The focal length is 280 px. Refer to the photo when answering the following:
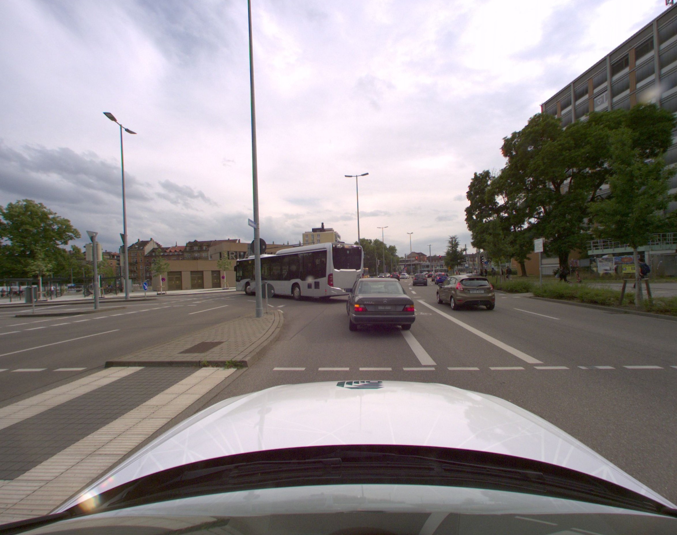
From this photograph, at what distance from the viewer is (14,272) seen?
6235 cm

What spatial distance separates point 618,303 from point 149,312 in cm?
1972

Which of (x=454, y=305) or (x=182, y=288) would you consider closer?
(x=454, y=305)

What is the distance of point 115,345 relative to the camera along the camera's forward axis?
6.64 metres

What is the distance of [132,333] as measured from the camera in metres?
7.83

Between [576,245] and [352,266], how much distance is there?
2665cm

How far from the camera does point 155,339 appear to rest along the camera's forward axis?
7.02m

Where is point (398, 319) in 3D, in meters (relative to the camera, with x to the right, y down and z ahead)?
(1.44, 1.20, 6.51)

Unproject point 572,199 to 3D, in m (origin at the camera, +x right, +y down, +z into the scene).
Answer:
(24.73, -7.06, 28.21)

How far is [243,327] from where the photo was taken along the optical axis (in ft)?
25.7

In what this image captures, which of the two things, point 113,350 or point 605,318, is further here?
point 605,318

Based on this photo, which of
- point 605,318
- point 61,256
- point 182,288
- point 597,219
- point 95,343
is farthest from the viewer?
point 61,256

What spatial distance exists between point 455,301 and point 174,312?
11.8m

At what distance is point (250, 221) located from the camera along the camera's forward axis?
30.6 ft

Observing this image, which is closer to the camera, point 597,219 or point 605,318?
point 605,318

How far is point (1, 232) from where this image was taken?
6272 cm

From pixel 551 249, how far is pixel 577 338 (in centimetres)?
3058

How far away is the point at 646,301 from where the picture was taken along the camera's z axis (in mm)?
8890

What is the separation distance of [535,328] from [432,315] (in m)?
3.32

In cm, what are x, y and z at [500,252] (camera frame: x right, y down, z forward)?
(1291, -117, 2144)

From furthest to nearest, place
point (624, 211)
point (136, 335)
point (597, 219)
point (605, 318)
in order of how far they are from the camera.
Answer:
point (597, 219) > point (624, 211) > point (605, 318) > point (136, 335)

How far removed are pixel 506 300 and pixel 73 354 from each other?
16197 millimetres

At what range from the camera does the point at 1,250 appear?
6534 centimetres
